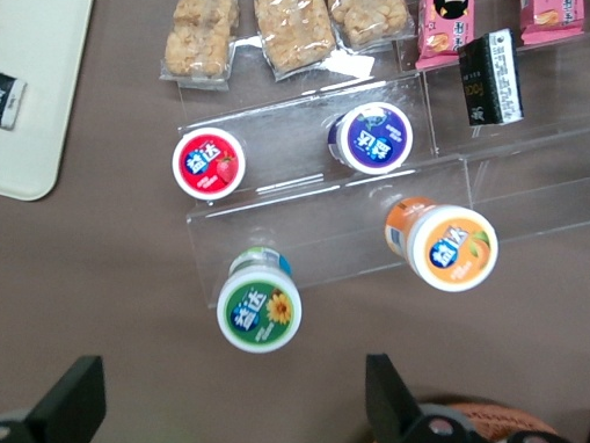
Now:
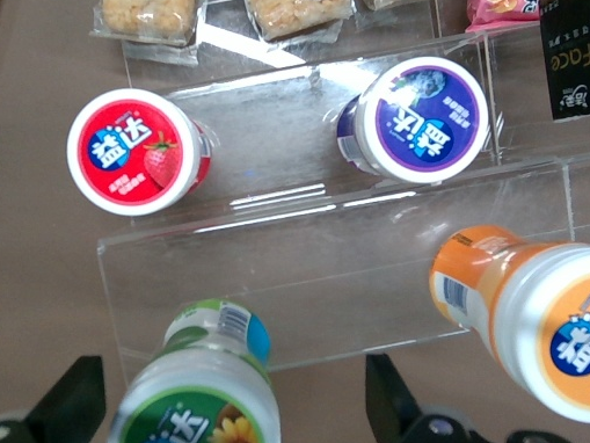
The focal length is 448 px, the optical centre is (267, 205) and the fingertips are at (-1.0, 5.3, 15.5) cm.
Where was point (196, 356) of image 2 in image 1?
[256, 267]
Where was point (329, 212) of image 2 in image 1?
[324, 193]
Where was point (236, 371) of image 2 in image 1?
[277, 274]
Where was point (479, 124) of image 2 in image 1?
[407, 139]
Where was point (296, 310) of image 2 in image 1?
[306, 252]
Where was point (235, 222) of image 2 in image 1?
[268, 200]
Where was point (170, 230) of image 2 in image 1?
[230, 207]
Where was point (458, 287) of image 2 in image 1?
[396, 232]
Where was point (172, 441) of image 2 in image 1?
[249, 306]
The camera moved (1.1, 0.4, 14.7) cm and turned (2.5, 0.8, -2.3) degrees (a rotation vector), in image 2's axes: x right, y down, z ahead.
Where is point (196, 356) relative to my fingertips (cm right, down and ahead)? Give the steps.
In image 1: (256, 267)
Lens distortion: small
Without the rotation = (256, 267) rotated by (-2.5, -0.8, 2.3) degrees = (247, 286)
Shift in y = 286 − 356 = -70 px
Pixels from centre = 286 − 205 = 81 px
Depth = (focal length × move down − pixels from centre × move ahead) / shift = (448 × 0.4 − 81 × 14.7) / (-70) = (179.2 − 1190.7) / (-70) = -1011.5 / (-70) = 14.4 cm
Right of the camera = (x − centre x) × depth / focal length = (196 − 267) × 14.4 / 448 = -2.3 cm
Down from the camera = (y − centre y) × depth / focal length = (356 − 205) × 14.4 / 448 = 4.9 cm
From the fingertips = (right, down, depth) − fingertips = (-2.3, 4.9, 14.4) − (-1.0, 5.3, 15.5) = (-1.3, -0.4, -1.1) cm
Between the fingers? yes
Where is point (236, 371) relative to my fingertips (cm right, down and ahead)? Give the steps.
In image 1: (277, 274)
Lens distortion: small
Without the rotation = (277, 274) rotated by (-2.5, -0.8, 2.3) degrees = (268, 294)
Shift in y = 294 − 371 = -77 px
Pixels from centre = 294 − 205 = 89 px
Depth = (focal length × move down − pixels from centre × move ahead) / shift = (448 × 0.4 − 89 × 14.7) / (-77) = (179.2 − 1308.3) / (-77) = -1129.1 / (-77) = 14.7 cm
Right of the camera = (x − centre x) × depth / focal length = (236 − 267) × 14.7 / 448 = -1.0 cm
Down from the camera = (y − centre y) × depth / focal length = (371 − 205) × 14.7 / 448 = 5.4 cm
From the fingertips = (right, down, depth) − fingertips = (-1.0, 5.4, 14.7) − (-1.0, 5.3, 15.5) = (0.0, 0.1, -0.8) cm
Between the fingers? yes
